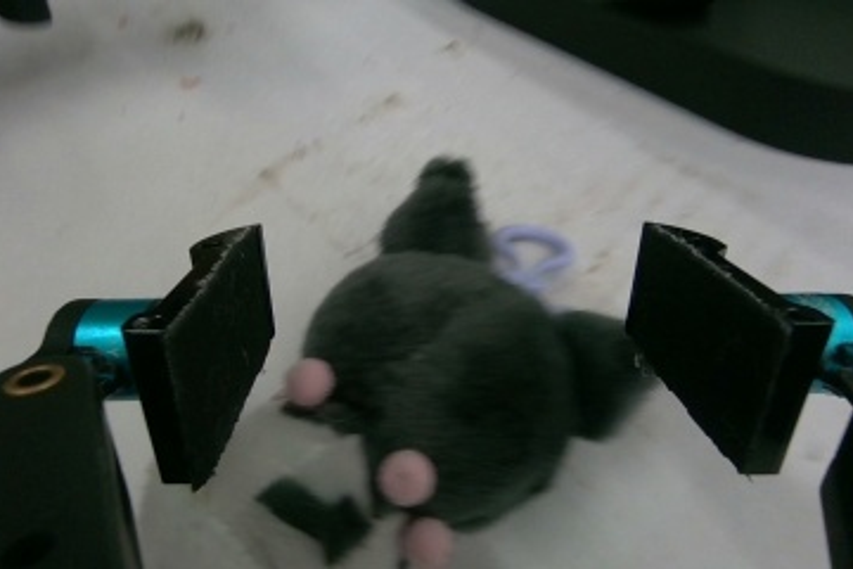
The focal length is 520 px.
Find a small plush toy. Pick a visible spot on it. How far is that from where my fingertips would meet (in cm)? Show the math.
Where the fingertips would meet: pixel (450, 314), depth ≈ 11.2 cm
Small plush toy: pixel (449, 378), depth ≈ 10.5 cm
Ahead = object depth − fingertip depth = 10.5 − 11.2 = -0.7 cm
Right of the fingertips ≈ -0.1 cm
Down from the fingertips ≈ 1.3 cm
Straight-line distance = √(ahead² + right² + down²) = √((-0.7)² + (-0.1)² + 1.3²) = 1.5 cm
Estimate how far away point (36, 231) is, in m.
0.215
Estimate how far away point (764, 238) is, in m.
0.174
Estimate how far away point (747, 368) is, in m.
0.078
